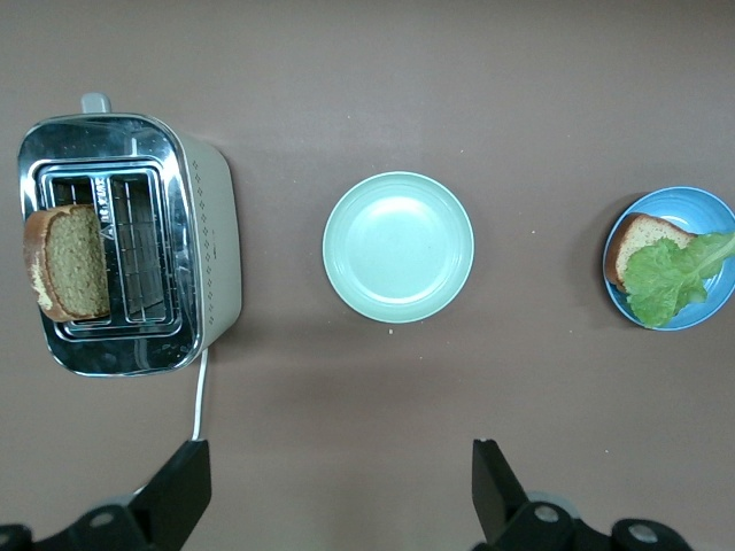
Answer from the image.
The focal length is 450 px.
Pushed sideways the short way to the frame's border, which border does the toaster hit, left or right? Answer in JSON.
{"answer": "left"}
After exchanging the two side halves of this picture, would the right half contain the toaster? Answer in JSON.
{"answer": "yes"}
